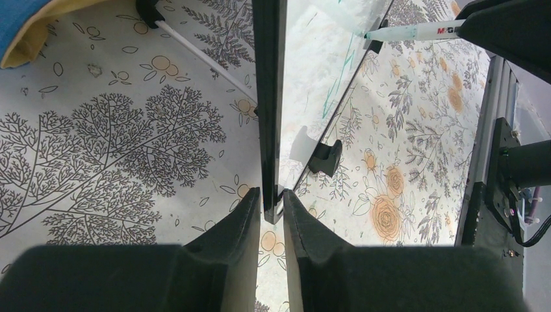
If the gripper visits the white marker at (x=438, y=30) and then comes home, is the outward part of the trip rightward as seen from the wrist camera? Yes.
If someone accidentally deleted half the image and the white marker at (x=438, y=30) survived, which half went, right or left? Left.
